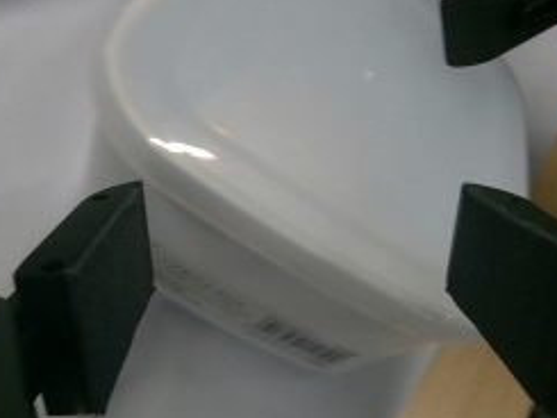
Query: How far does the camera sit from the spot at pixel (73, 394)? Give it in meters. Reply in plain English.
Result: In camera coordinates, the spot at pixel (73, 394) has a depth of 0.066 m.
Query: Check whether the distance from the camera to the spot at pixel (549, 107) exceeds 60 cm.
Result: no
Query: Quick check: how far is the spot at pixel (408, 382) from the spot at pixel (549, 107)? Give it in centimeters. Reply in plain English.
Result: The distance separating the spot at pixel (408, 382) and the spot at pixel (549, 107) is roughly 26.2 cm.
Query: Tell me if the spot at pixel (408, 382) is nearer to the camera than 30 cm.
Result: yes
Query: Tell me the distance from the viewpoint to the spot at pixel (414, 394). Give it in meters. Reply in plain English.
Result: The camera is separated from the spot at pixel (414, 394) by 0.176 m.
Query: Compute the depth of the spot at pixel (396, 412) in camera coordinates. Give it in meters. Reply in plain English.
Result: From the lens, the spot at pixel (396, 412) is about 0.166 m away.
